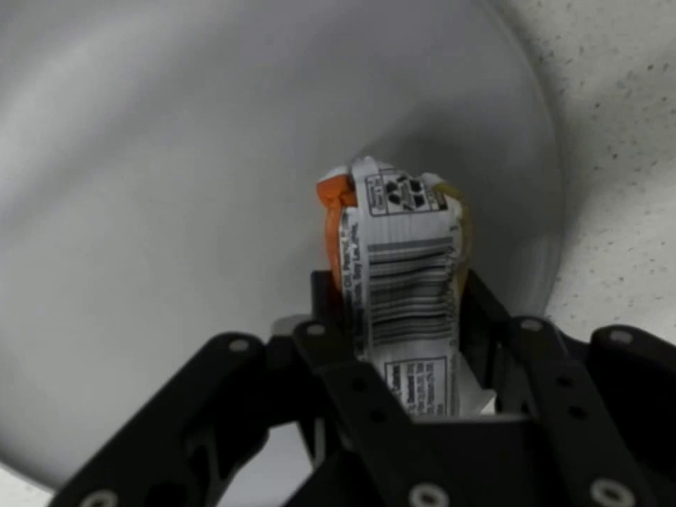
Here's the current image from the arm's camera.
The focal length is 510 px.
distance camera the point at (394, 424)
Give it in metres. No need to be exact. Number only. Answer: 0.09
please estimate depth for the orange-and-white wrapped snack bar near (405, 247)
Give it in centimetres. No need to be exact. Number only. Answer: 15
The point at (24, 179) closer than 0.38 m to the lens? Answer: yes
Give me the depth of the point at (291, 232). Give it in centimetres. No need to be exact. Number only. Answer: 21
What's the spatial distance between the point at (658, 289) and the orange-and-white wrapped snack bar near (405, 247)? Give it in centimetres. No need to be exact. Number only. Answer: 17
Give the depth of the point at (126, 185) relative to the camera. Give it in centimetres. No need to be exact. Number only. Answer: 19
